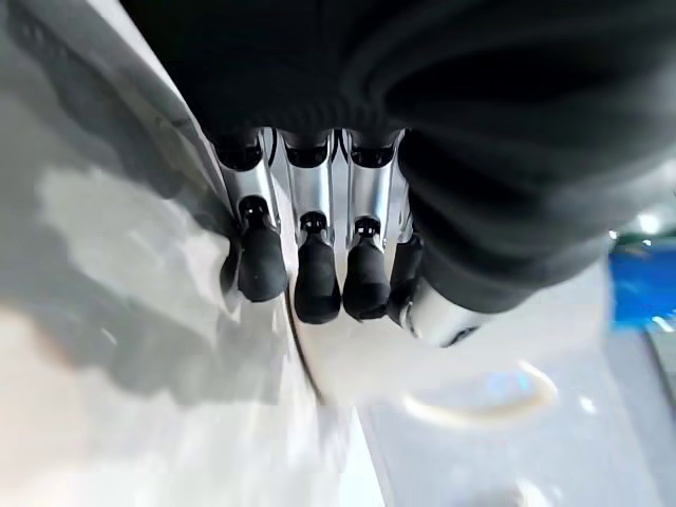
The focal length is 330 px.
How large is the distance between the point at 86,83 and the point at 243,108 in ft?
0.107

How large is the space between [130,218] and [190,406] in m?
0.046

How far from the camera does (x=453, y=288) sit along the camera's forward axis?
0.084 metres

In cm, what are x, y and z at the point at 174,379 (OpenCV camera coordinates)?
(-3.9, 2.5, 7.7)

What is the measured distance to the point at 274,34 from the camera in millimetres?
57

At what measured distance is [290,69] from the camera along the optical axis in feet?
0.211

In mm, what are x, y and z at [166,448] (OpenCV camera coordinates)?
(-37, 37, 70)

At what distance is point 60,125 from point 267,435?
0.108m

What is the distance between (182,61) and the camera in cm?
6.5

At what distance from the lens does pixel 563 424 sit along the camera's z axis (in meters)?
0.359

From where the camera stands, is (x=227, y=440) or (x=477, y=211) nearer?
(x=477, y=211)

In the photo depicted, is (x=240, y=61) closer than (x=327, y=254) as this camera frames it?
Yes

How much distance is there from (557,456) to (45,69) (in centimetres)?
47.1

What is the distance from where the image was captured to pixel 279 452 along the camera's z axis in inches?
5.04

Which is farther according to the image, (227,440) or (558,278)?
(227,440)

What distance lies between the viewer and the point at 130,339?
0.218 ft

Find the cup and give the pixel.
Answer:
[364,364]

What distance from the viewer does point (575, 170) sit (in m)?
0.048
